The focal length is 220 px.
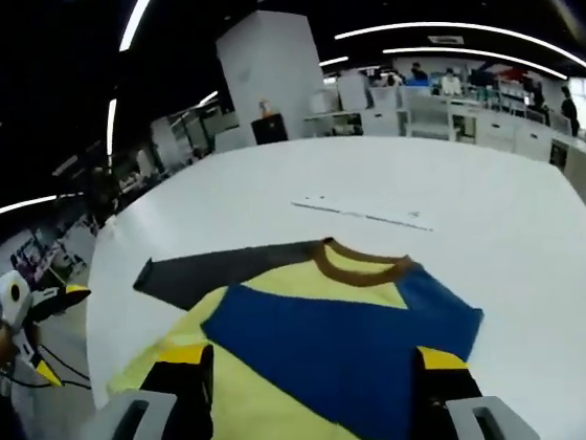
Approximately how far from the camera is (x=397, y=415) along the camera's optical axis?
0.108 meters

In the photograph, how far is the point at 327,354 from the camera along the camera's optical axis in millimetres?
180

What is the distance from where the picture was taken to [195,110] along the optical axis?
4569 mm

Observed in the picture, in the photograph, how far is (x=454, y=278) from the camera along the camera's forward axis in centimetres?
21.1

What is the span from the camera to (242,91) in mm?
2750

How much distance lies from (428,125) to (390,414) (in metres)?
2.224

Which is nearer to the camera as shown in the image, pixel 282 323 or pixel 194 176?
pixel 282 323

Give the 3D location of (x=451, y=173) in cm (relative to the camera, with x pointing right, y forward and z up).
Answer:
(38.2, 43.7, 12.7)

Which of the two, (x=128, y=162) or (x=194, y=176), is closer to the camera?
(x=194, y=176)

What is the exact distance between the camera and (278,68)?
245.9 cm

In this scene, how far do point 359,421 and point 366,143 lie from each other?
85.7cm

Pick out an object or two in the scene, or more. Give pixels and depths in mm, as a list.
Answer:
- template (362,215): 379 mm
- sleeve (342,338): 190 mm
- garment (274,417): 138 mm
- brown collar (363,262): 275 mm

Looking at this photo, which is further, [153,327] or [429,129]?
[429,129]

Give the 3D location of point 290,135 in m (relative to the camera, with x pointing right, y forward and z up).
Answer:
(-0.045, 2.783, 1.112)

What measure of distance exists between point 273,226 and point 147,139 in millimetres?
5271

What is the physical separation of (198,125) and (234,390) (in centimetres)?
566.5

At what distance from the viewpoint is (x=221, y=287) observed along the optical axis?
1.038ft

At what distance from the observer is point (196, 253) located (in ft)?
1.419
